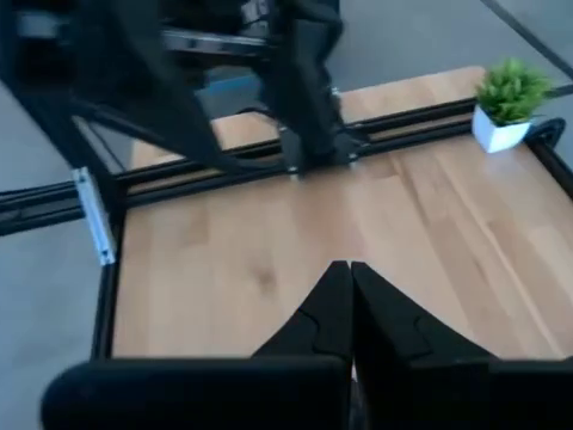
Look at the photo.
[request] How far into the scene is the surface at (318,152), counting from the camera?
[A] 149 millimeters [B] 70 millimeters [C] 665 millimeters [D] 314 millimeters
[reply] [C] 665 millimeters
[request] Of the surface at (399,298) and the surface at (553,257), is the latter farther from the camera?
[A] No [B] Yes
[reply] [B] Yes
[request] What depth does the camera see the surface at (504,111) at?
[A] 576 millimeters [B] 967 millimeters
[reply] [A] 576 millimeters
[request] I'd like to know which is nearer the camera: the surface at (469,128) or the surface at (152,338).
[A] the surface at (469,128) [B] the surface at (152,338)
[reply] [B] the surface at (152,338)
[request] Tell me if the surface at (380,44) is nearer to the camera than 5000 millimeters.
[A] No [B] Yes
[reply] [B] Yes
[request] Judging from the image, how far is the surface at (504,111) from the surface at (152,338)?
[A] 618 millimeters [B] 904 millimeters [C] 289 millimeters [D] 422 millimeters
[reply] [A] 618 millimeters
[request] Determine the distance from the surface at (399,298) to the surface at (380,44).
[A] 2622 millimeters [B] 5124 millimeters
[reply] [A] 2622 millimeters
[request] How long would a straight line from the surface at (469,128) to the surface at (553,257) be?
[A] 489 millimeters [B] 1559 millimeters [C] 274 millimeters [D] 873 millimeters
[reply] [C] 274 millimeters
